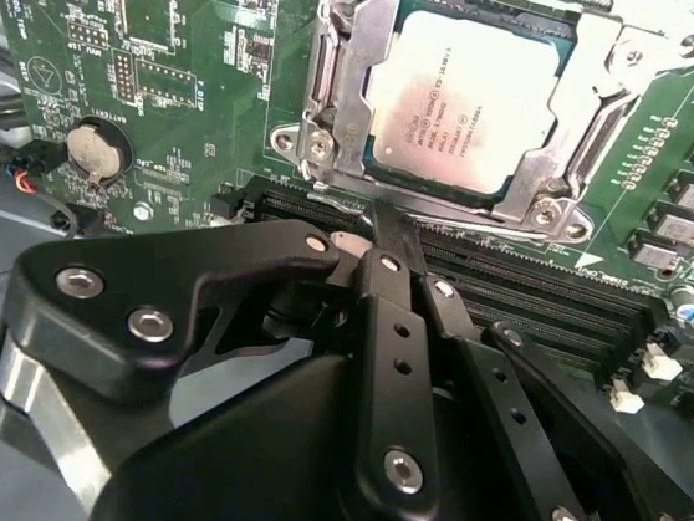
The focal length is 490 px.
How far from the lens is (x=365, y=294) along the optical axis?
0.104 meters

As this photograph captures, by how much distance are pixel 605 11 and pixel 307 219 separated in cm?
10.3

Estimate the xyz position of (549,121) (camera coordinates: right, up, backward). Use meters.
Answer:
(0.053, 0.036, -0.127)

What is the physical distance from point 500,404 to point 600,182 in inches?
3.35

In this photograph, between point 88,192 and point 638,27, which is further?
point 88,192

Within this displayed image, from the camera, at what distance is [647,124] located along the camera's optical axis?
12.7 centimetres

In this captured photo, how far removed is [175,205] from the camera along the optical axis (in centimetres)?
18.5

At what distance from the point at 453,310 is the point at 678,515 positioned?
57 millimetres

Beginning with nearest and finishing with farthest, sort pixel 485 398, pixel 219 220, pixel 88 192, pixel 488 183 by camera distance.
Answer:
pixel 485 398, pixel 488 183, pixel 219 220, pixel 88 192

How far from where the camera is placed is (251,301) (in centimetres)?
10.5

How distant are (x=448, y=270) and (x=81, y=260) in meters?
0.121

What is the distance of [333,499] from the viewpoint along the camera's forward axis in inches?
2.53

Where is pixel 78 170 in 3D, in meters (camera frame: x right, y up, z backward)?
(-0.097, 0.032, -0.178)

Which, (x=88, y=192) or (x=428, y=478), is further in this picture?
(x=88, y=192)

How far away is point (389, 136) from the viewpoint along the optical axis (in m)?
0.138

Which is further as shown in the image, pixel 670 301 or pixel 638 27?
pixel 670 301

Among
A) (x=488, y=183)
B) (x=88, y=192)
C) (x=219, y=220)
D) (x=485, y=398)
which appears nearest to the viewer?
(x=485, y=398)

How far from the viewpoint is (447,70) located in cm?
12.4

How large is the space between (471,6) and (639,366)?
0.125 metres

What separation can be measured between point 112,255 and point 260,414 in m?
0.035

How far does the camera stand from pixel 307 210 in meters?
0.165

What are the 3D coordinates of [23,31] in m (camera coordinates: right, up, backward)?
(-0.103, 0.073, -0.155)

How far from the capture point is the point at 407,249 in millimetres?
138
